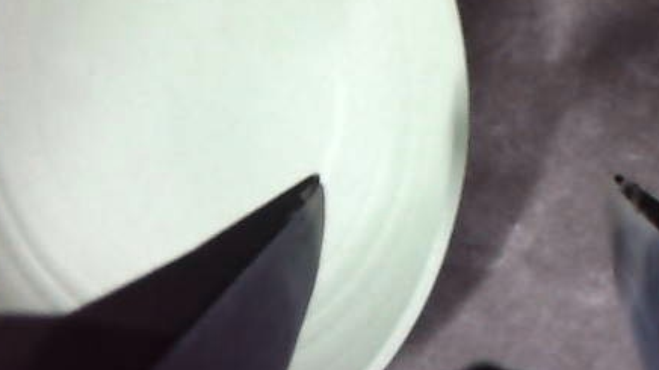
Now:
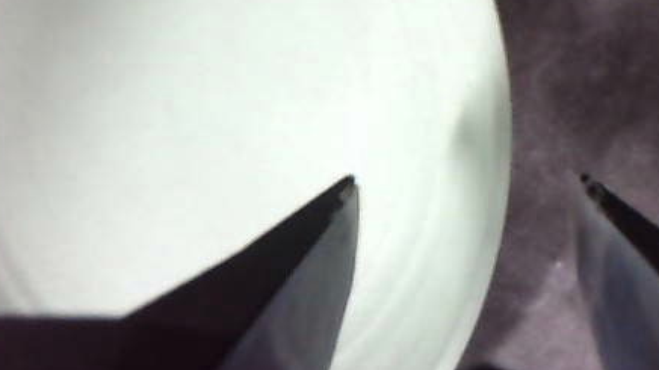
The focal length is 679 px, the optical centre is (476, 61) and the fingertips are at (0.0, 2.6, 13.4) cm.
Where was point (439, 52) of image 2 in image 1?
[409, 38]
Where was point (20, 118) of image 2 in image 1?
[31, 99]
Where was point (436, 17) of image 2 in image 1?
[406, 7]
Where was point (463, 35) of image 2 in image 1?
[429, 25]
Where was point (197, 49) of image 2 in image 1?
[193, 34]
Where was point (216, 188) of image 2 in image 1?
[212, 160]
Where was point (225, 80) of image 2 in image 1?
[219, 63]
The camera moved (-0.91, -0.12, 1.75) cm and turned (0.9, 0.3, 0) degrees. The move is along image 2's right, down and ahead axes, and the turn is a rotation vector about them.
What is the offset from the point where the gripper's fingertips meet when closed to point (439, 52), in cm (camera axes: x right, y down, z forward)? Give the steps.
Same point in image 1: (409, 38)
Lens distortion: small
Corrected for the turn = (409, 38) rotated by (-0.9, -0.3, 0) degrees = (405, 49)
Disparity in x = 405 - 439 = -34 px
Pixels from centre = 405 - 476 = -71 px
Depth = (focal length * move right - pixels from centre * move ahead) / disparity = (679 * (-0.91) - (-71) * 1.75) / (-34) = (-617.89 - (-124.25)) / (-34) = -493.64 / (-34) = 14.5 cm
Right of the camera = (x - centre x) * depth / focal length = (439 - 476) * 14.5 / 679 = -0.8 cm
Down from the camera = (y - centre y) * depth / focal length = (52 - 61) * 14.5 / 679 = -0.2 cm
From the fingertips = (right, down, depth) - fingertips = (-0.8, -0.2, 14.5) - (0.0, 2.6, 13.4) = (-0.8, -2.8, 1.1) cm
Would closing now pinch that exact spot? no
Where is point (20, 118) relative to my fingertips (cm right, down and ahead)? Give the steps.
Same point in image 1: (31, 99)
Lens distortion: small
Corrected for the turn = (31, 99) rotated by (-0.9, -0.3, 0) degrees = (25, 110)
Disparity in y = 110 - 118 = -8 px, too small to triangulate
Depth by eye ~ 20.2 cm
Right of the camera = (x - centre x) * depth / focal length = (20 - 476) * 20.2 / 679 = -13.6 cm
Down from the camera = (y - centre y) * depth / focal length = (118 - 61) * 20.2 / 679 = 1.7 cm
From the fingertips = (right, down, depth) - fingertips = (-13.6, 1.7, 20.2) - (0.0, 2.6, 13.4) = (-13.6, -0.9, 6.8) cm
Would closing now pinch that exact spot? no
